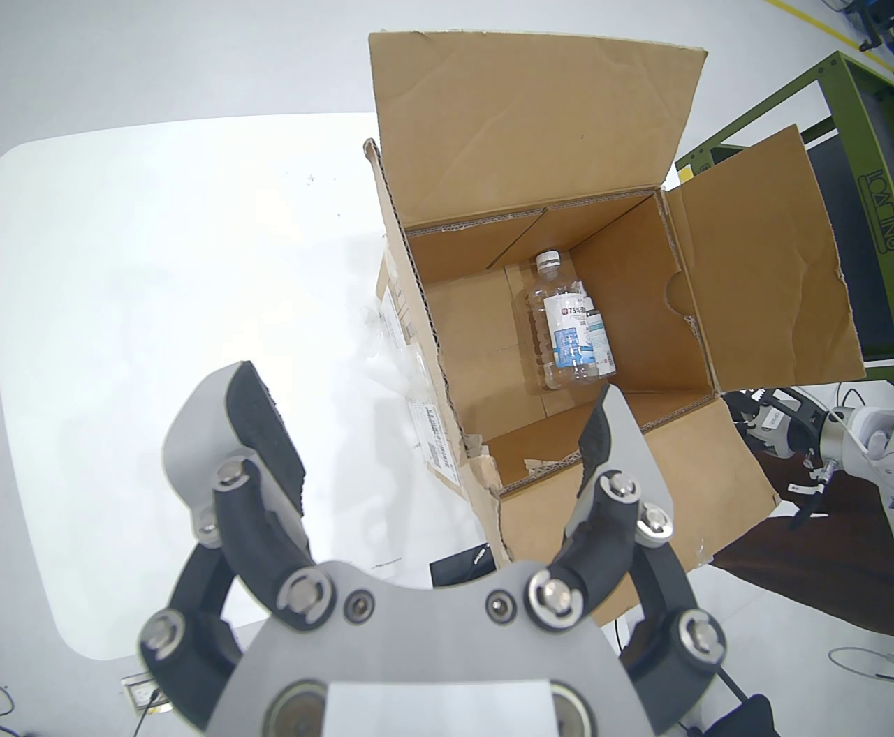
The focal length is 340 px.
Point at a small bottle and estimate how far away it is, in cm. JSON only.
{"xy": [557, 303], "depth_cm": 42.0}
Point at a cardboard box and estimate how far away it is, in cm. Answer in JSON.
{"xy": [519, 144], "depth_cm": 26.0}
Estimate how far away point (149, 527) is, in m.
0.341
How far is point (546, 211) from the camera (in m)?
0.316
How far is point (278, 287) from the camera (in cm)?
39.4
